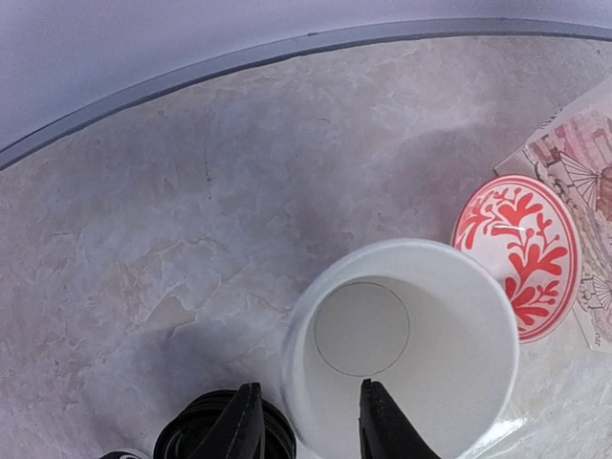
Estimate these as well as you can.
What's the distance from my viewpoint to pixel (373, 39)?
I'd say 0.287 metres.
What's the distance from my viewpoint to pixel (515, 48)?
I'd say 0.287 metres.
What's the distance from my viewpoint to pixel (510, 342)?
I'd say 0.104 metres.
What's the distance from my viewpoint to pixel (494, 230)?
I'd say 0.238 metres.
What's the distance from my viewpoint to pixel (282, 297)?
I'd say 0.247 metres.
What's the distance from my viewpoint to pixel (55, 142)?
I'd say 0.269 metres.
